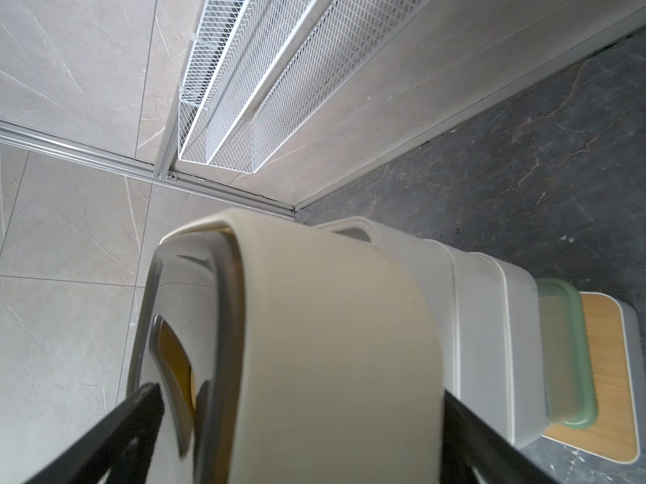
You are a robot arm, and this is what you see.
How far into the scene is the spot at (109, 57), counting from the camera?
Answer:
Around 0.387 m
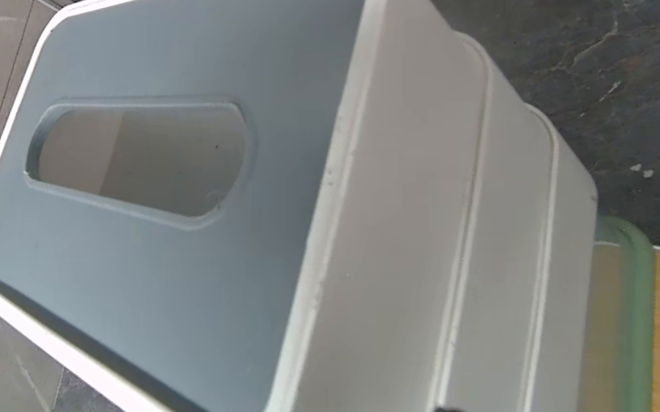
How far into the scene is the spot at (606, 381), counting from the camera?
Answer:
Around 0.337 m
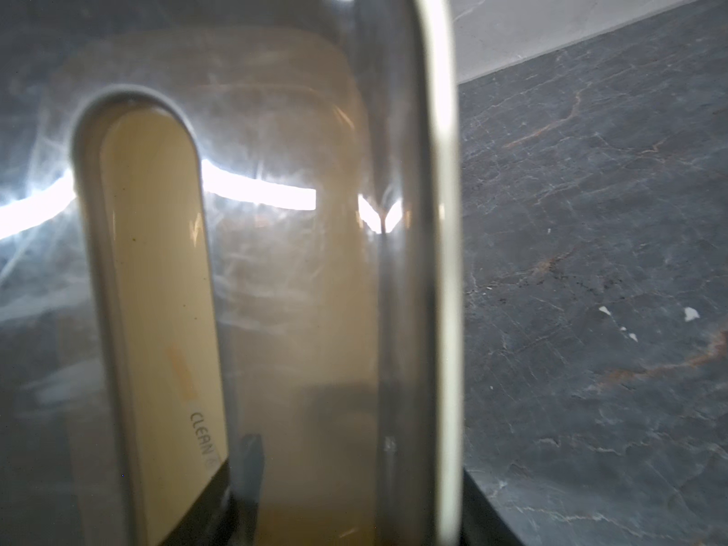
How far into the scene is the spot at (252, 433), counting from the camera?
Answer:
Around 0.062 m
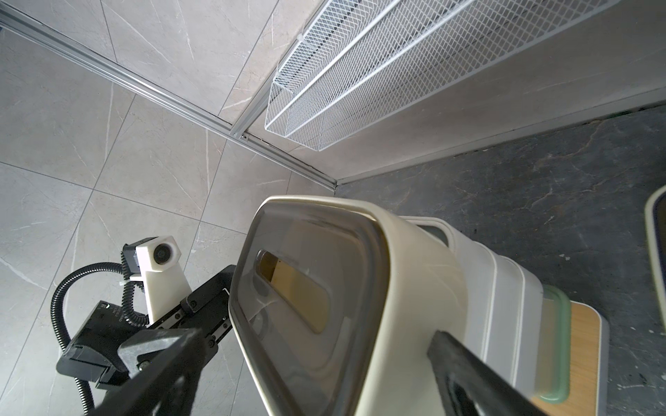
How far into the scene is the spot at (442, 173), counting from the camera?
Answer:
Around 0.574 m
